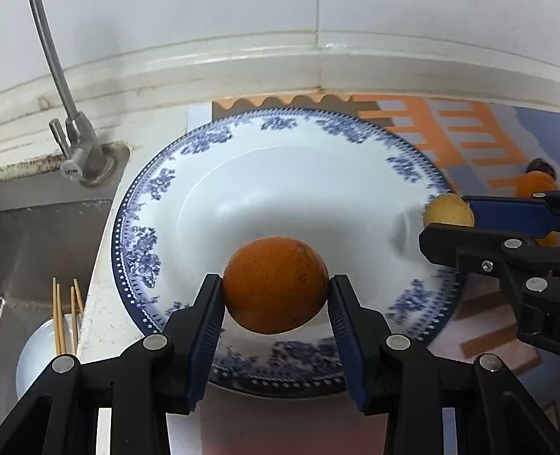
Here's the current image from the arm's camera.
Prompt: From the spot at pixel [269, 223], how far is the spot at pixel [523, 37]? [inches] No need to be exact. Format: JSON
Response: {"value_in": 16}

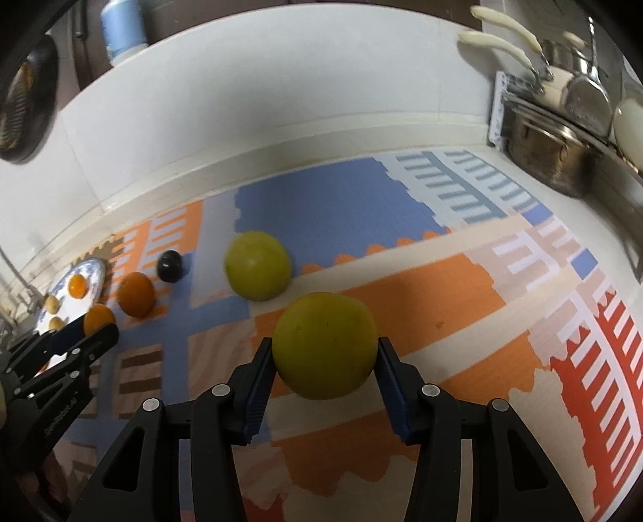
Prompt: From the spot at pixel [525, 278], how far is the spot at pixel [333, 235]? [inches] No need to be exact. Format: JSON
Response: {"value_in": 7}

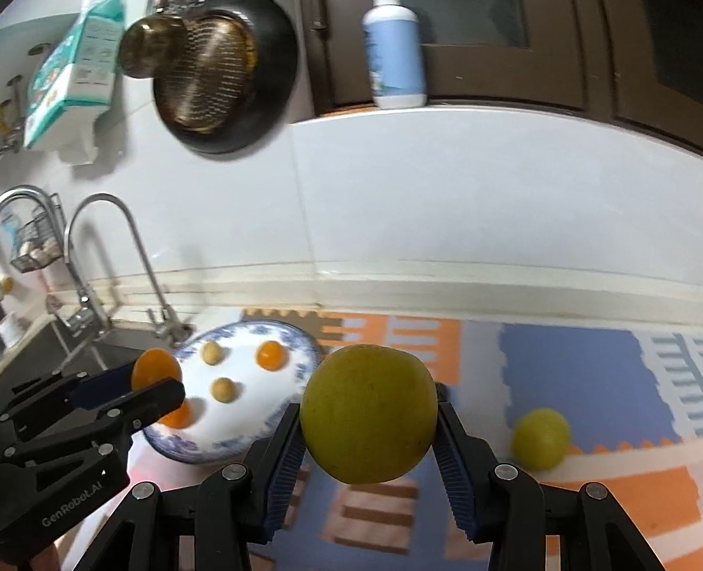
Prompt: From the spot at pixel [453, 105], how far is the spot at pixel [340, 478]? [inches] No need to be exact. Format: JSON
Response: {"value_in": 16}

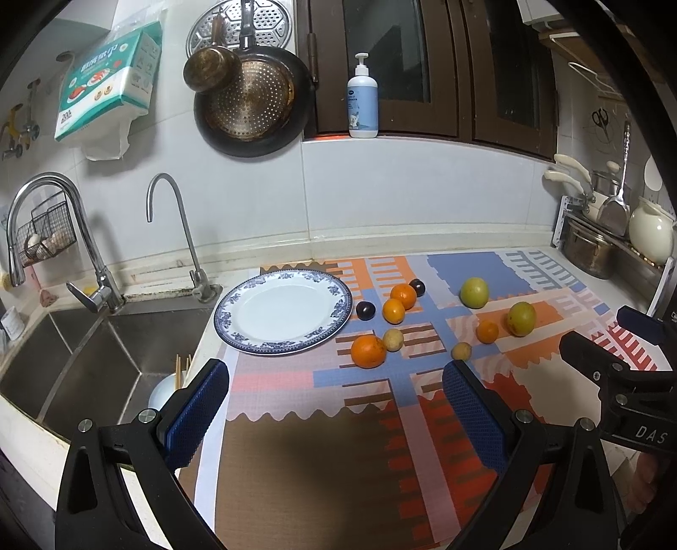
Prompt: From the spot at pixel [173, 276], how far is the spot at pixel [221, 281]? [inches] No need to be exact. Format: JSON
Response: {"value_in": 6}

